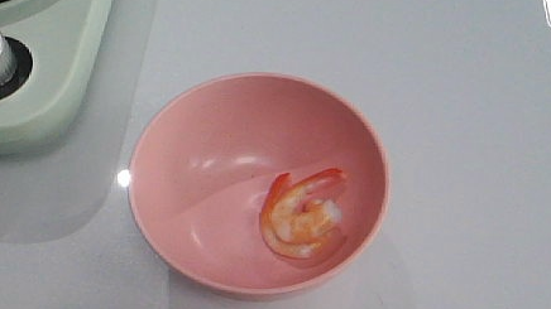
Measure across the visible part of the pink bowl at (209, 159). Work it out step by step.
Physical size ≈ 13.1 cm
Edges: (130, 185), (387, 185)
Size in the image = 387 - 130 = 257 px
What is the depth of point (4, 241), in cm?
37.5
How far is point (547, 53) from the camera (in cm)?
42.9
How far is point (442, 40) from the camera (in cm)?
43.9
